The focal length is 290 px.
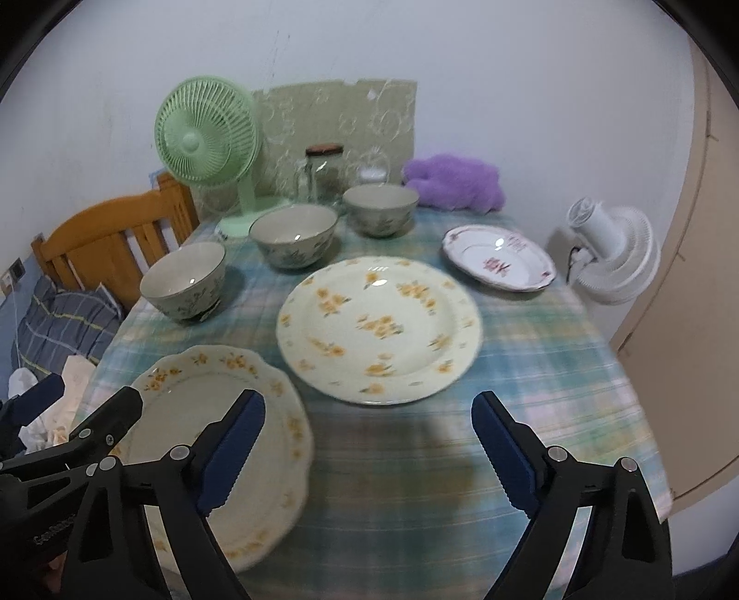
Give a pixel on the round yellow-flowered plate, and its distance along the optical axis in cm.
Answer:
(379, 327), 30.6 cm

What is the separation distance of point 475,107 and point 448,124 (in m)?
0.079

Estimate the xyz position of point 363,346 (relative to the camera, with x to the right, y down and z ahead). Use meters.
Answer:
(-0.004, 0.031, 0.288)

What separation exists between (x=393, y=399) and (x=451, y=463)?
0.074 meters

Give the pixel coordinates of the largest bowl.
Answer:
[184,281]

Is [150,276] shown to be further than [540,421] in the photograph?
Yes

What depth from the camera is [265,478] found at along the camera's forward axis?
0.187 m

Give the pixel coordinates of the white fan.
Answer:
[614,258]

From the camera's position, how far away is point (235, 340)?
11.88 inches

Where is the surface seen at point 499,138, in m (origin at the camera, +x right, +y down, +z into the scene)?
(0.309, -0.415, 0.517)

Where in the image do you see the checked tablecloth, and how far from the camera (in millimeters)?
[407, 461], 206 millimeters

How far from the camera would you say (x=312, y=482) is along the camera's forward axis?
0.635 ft

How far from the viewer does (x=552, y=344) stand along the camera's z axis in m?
0.287

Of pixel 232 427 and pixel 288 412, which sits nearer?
pixel 232 427

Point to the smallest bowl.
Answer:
(380, 207)

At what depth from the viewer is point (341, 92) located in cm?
45.6

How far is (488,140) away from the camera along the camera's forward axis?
0.522 meters

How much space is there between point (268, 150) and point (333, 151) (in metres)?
0.206

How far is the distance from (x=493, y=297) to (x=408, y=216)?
0.601 ft

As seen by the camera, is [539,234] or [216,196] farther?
[539,234]

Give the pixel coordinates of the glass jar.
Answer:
(325,173)

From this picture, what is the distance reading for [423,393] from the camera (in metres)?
0.217

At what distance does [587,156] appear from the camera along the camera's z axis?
0.503m
